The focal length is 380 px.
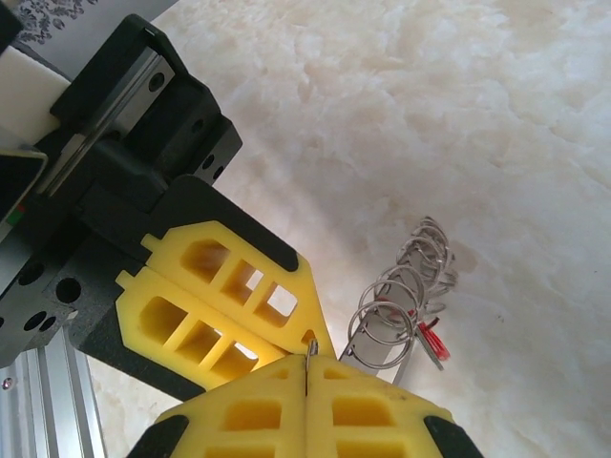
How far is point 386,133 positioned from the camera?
30.5 cm

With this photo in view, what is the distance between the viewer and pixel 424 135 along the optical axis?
0.292m

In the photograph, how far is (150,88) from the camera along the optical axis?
108 mm

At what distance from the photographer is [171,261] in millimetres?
97

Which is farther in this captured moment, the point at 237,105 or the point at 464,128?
the point at 237,105

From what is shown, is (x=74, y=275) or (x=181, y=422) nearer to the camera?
(x=181, y=422)

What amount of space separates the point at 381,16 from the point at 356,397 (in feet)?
1.273

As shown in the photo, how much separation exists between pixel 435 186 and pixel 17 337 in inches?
9.82

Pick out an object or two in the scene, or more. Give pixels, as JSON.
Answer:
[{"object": "rings", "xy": [401, 296]}]

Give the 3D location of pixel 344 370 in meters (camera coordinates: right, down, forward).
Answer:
(0.008, 0.030, 0.081)

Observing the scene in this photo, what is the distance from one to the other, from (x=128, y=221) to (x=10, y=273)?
0.031 m

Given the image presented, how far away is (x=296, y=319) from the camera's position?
0.107m

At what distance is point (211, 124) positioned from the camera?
134 mm

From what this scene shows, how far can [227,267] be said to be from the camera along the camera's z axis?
10.1 centimetres

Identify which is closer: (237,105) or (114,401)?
(114,401)

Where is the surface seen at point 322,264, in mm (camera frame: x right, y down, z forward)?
(12, 23, 275)

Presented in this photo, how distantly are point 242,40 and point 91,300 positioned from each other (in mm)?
409

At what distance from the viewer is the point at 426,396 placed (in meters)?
0.217
